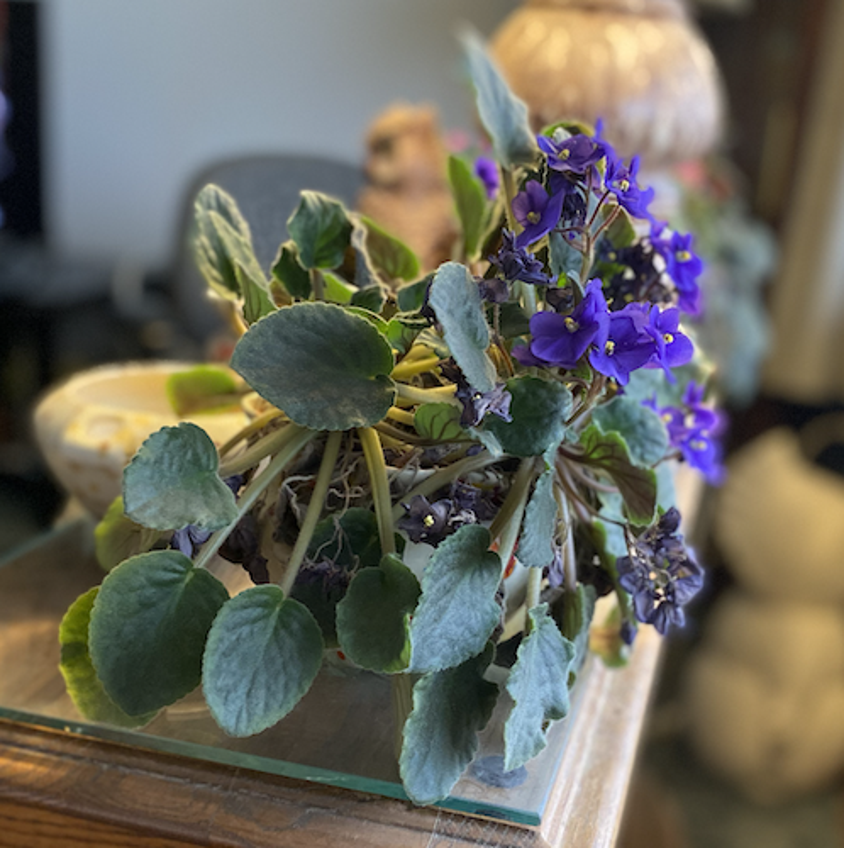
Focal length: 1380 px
[INFO] the african violet plant breadth: 257 mm
[INFO] the african violet plant range from camera: 594 mm
[INFO] width (the large round leaf at (153, 630)): 46 mm
[INFO] the purple flower cluster at (607, 338) long side: 71 mm
